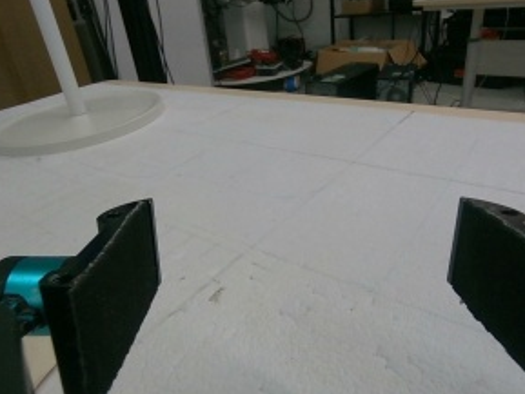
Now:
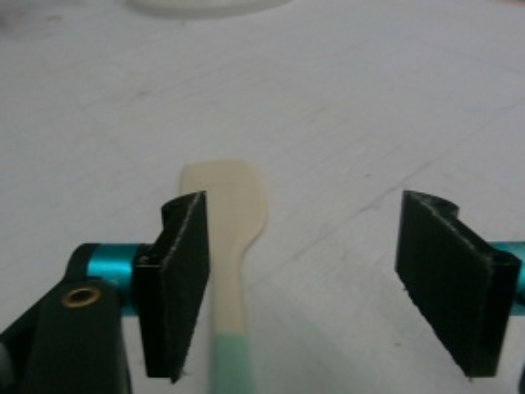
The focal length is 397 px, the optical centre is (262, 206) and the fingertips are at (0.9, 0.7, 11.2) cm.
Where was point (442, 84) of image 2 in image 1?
[264, 179]
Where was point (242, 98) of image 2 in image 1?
[77, 223]
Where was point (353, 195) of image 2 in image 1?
[165, 300]
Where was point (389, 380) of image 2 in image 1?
out of view
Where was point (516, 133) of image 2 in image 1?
[322, 212]
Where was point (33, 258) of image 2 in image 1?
out of view
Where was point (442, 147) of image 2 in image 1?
[255, 238]
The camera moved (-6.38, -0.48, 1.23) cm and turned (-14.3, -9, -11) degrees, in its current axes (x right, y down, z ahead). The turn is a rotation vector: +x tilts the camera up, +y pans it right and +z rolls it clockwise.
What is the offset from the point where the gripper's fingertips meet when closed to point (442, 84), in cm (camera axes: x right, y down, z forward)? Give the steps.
Same point in image 1: (264, 179)
Lens distortion: small
With the camera's turn undone = (264, 179) rotated by (14.3, 9, 11) degrees = (344, 82)
Disparity in x = 344 − 442 = -98 px
Pixels from centre = 344 − 262 = 82 px
Depth = (focal length × move right − pixels from centre × move ahead) / disparity = (397 × (-6.38) − 82 × 1.23) / (-98) = (-2532.86 − 100.86) / (-98) = -2633.72 / (-98) = 26.9 cm
Right of the camera = (x − centre x) × depth / focal length = (442 − 262) × 26.9 / 397 = 12.2 cm
Down from the camera = (y − centre y) × depth / focal length = (84 − 206) × 26.9 / 397 = -8.3 cm
Offset = (right, down, depth) − fingertips = (12.2, -8.3, 26.9) − (0.9, 0.7, 11.2) = (11.3, -9.0, 15.7) cm
Between the fingers? no
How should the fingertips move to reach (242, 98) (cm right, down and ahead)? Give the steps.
Same point in image 1: (77, 223)
Lens distortion: small
With the camera's turn undone = (77, 223) rotated by (14.3, 9, 11) degrees = (153, 96)
Disparity in x = 153 − 242 = -89 px
Pixels from centre = 153 − 262 = -109 px
Depth = (focal length × move right − pixels from centre × move ahead) / disparity = (397 × (-6.38) − (-109) × 1.23) / (-89) = (-2532.86 − (-134.07)) / (-89) = -2398.79 / (-89) = 27.0 cm
Right of the camera = (x − centre x) × depth / focal length = (242 − 262) × 27.0 / 397 = -1.4 cm
Down from the camera = (y − centre y) × depth / focal length = (98 − 206) × 27.0 / 397 = -7.3 cm
Offset = (right, down, depth) − fingertips = (-1.4, -7.3, 27.0) − (0.9, 0.7, 11.2) = (-2.3, -8.0, 15.8) cm
Between the fingers? no
